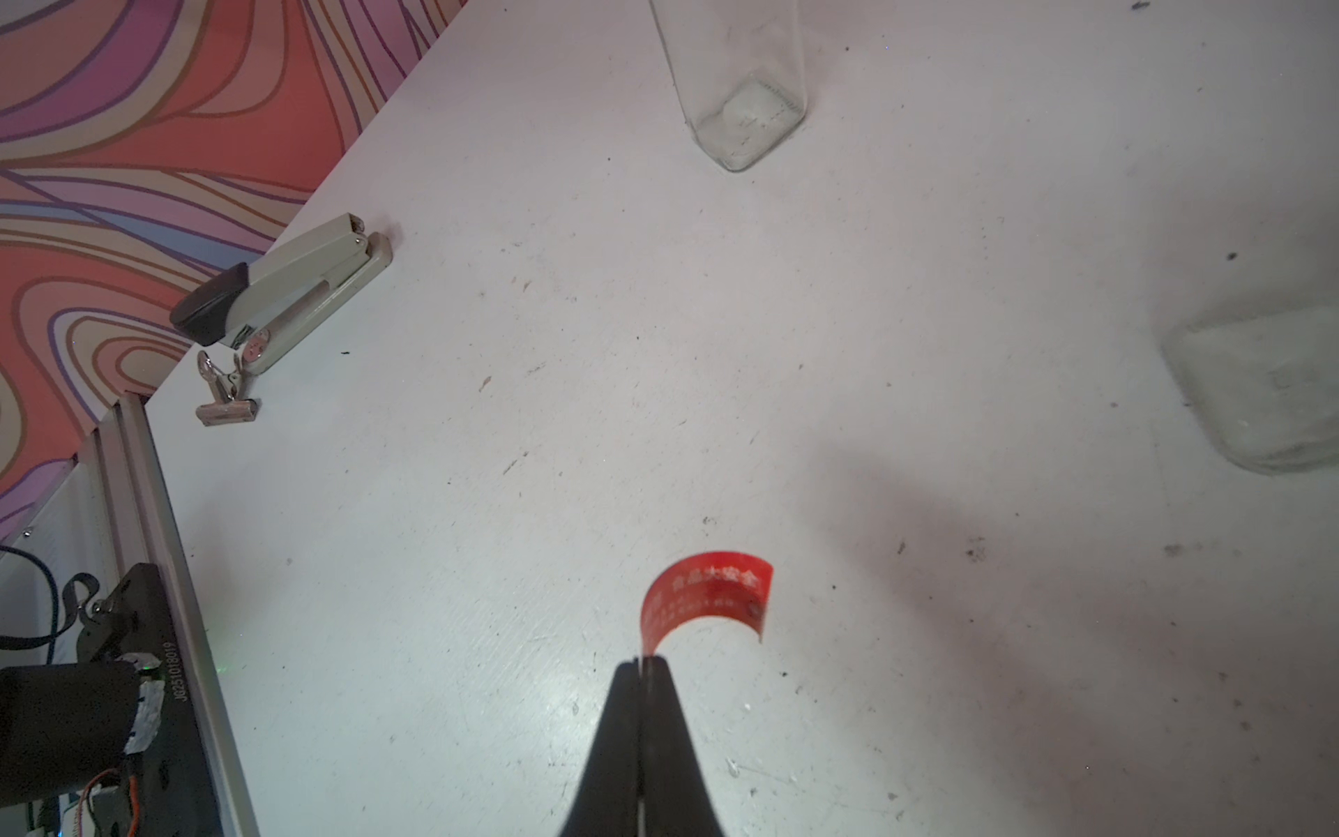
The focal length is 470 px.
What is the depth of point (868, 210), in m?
0.228
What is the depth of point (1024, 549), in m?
0.163
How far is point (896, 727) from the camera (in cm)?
16.0
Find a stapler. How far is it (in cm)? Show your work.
Pixel: (267, 300)
Edge pixels: (214, 343), (358, 218)
Size in the image = sqrt((358 - 214)^2 + (343 - 218)^2) = 191 px
Physical size ≈ 13.8 cm
Depth = focal length * physical size / size in the image = 470 * 13.8 / 191 = 34.0 cm
